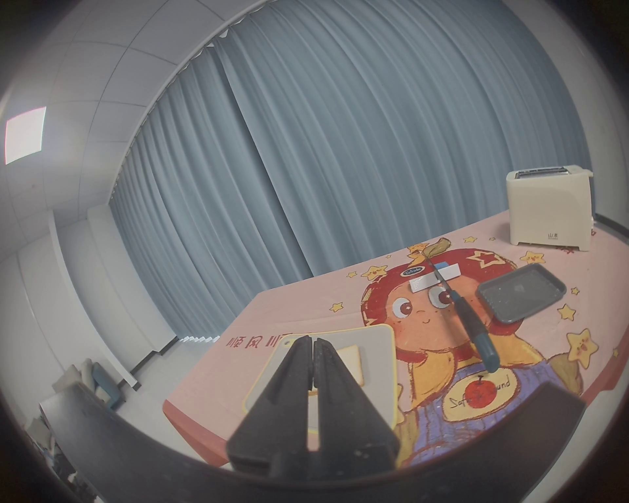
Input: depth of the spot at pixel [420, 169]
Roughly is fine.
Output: Roughly 84 cm.
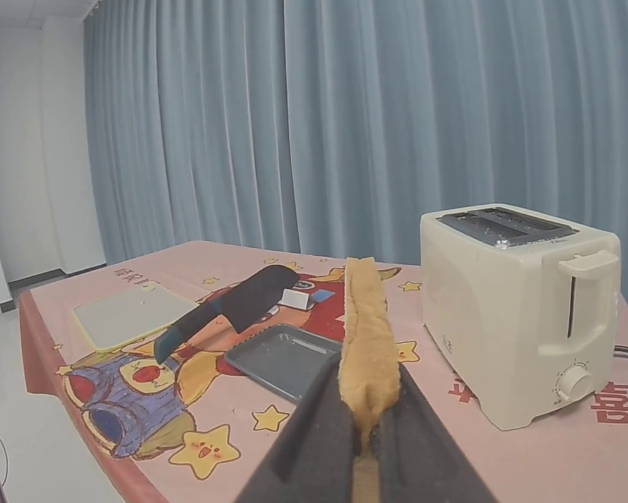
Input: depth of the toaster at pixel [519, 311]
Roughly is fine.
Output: Roughly 22 cm.
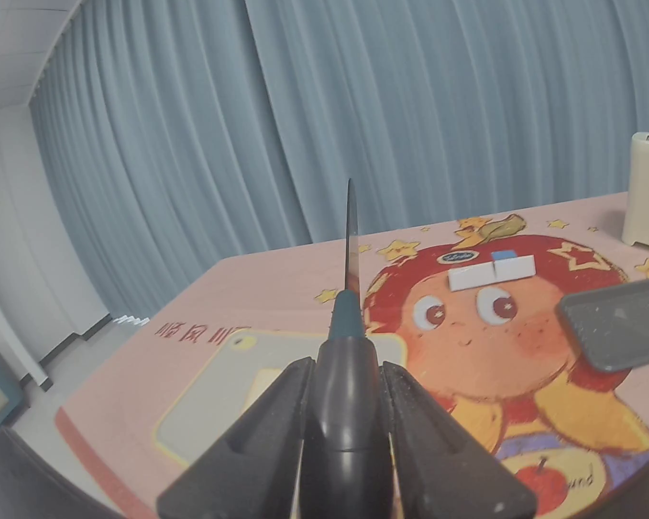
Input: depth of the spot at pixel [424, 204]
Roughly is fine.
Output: Roughly 97 cm.
